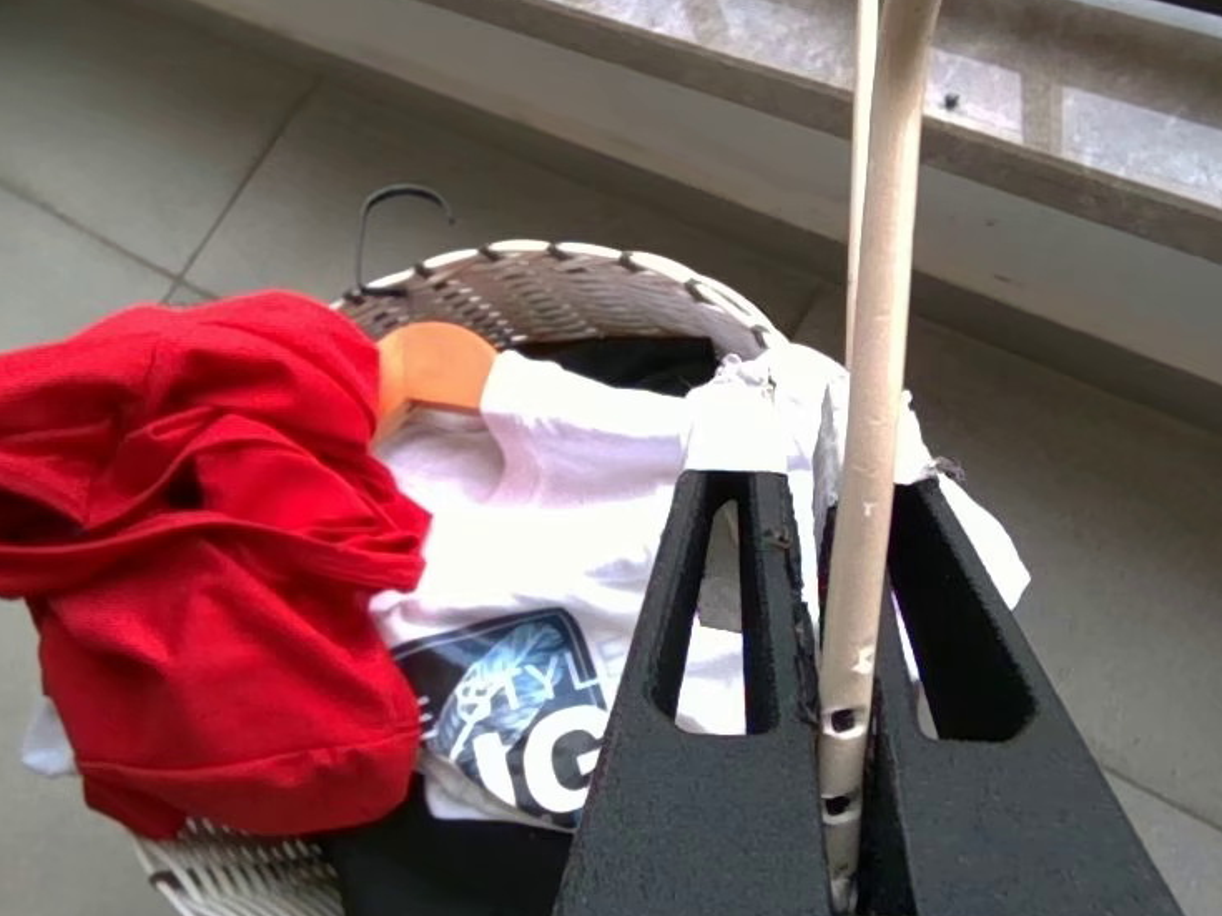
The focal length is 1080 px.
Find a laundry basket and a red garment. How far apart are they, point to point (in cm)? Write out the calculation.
Laundry basket: pixel (521, 290), depth ≈ 53.5 cm
Red garment: pixel (122, 472), depth ≈ 43.2 cm
Difference in the image plane ≈ 16.8 cm
Depth difference = 53.5 - 43.2 = 10.3 cm
Total distance = √(difference in the image plane² + depth difference²) = √(16.8² + 10.3²) = 19.7 cm
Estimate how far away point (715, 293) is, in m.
0.466
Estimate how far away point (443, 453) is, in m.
0.525
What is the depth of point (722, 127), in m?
0.681
